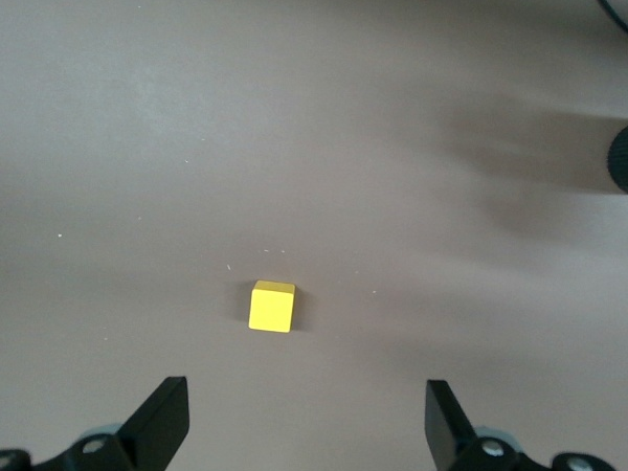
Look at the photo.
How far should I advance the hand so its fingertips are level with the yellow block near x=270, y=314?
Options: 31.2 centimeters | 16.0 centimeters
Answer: 31.2 centimeters
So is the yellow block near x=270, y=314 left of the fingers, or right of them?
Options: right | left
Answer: left
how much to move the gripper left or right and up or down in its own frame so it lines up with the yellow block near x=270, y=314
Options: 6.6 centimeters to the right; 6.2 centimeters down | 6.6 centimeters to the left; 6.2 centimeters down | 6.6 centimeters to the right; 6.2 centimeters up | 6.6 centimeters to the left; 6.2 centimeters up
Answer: 6.6 centimeters to the left; 6.2 centimeters down
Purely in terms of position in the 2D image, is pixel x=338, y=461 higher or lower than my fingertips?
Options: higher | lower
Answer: lower
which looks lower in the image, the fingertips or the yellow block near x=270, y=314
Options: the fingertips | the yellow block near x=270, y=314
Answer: the fingertips
